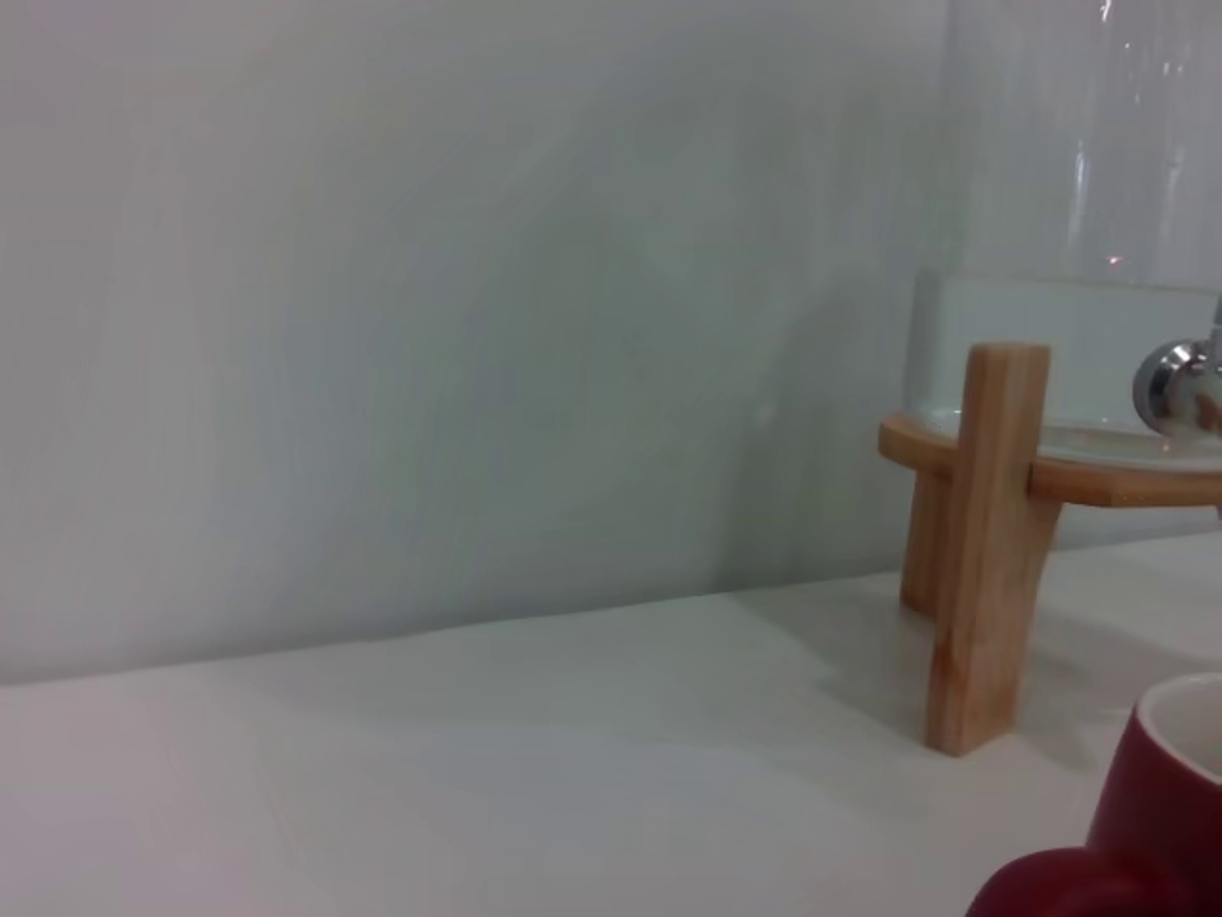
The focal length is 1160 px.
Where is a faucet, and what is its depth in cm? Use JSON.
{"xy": [1177, 383], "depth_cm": 37.7}
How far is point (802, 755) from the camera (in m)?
0.397
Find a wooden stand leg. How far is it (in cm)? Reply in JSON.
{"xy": [999, 530], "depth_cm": 39.3}
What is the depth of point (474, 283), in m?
0.477
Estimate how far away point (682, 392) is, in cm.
54.1
